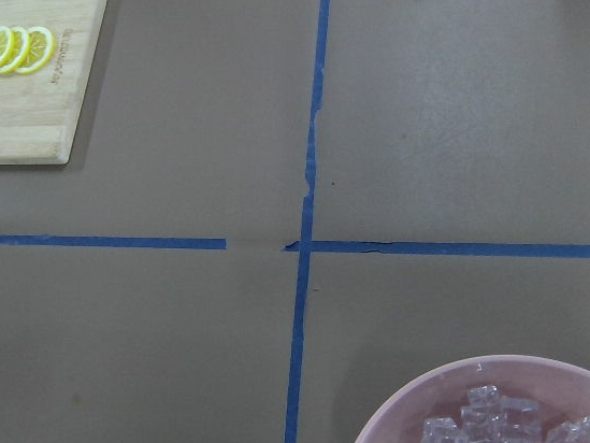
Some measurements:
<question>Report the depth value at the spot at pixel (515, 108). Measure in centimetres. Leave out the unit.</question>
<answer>43.1</answer>
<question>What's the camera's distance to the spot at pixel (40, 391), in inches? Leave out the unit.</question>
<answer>17.2</answer>
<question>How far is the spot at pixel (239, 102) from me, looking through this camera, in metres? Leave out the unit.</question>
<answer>0.491</answer>
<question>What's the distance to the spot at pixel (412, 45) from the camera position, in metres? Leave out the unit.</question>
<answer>0.471</answer>
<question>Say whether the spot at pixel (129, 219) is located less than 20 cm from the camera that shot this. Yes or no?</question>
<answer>No.</answer>
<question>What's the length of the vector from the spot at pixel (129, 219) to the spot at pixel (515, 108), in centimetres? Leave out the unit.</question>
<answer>36.3</answer>
